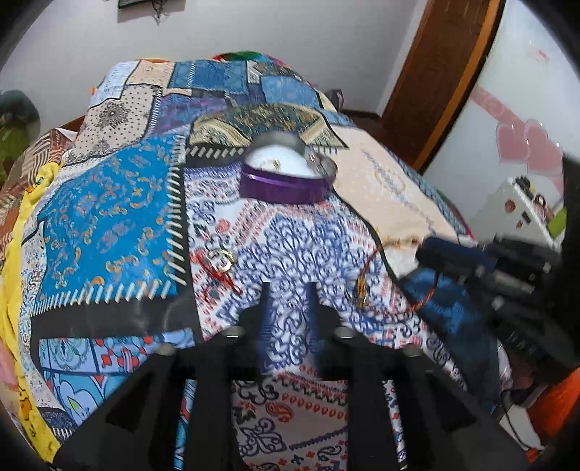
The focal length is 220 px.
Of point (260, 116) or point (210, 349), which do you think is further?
point (260, 116)

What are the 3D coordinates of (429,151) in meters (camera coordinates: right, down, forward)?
(0.794, -0.468, 1.031)

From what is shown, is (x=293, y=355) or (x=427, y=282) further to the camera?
(x=427, y=282)

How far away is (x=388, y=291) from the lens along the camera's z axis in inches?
6.63

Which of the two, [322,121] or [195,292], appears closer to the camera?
[195,292]

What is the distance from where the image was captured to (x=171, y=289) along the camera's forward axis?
151mm

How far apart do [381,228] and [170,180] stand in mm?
225

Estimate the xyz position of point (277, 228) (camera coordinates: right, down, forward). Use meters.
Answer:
(-0.011, -0.005, 0.196)

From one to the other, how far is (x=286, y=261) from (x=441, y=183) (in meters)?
1.262

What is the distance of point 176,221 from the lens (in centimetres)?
18.3

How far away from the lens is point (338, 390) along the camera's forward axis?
0.112 metres

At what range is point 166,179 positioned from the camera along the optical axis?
0.215 meters

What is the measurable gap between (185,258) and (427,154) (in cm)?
132.6

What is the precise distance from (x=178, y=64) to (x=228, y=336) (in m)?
0.837

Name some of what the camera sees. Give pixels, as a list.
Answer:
- gold ring (221, 259)

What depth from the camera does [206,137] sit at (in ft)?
0.822

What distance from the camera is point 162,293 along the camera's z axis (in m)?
0.146

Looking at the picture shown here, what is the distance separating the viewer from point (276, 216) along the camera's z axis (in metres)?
0.206
